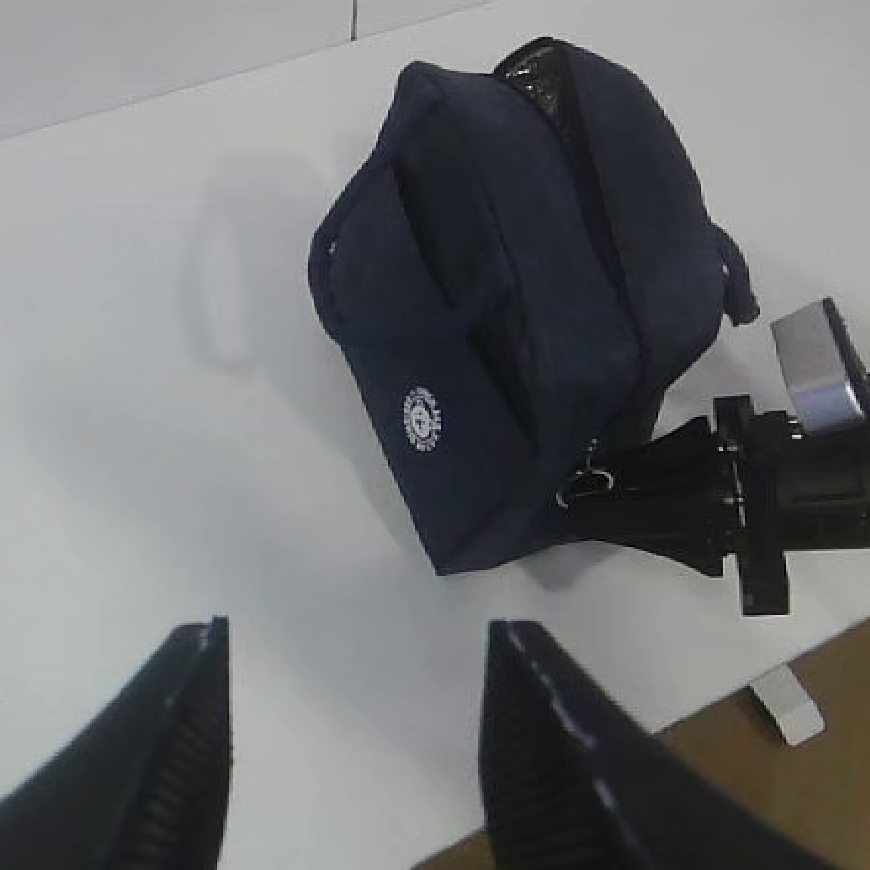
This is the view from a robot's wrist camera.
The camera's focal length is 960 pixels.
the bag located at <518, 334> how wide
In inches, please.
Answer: 8.0 inches.
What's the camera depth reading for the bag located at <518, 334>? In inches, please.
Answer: 17.1 inches.
